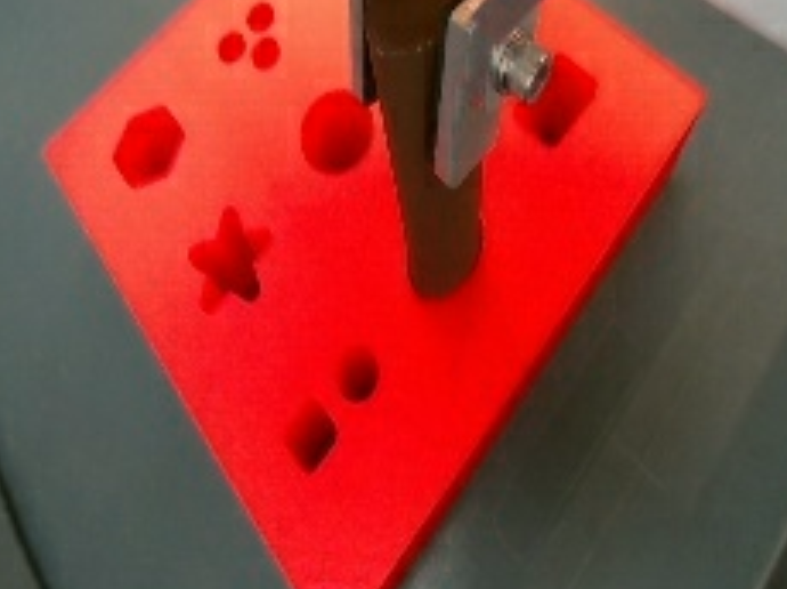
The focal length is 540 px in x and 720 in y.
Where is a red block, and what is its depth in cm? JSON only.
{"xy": [261, 258], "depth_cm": 23.4}
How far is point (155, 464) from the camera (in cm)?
25.6
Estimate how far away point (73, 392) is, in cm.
27.4
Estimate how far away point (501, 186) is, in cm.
23.3
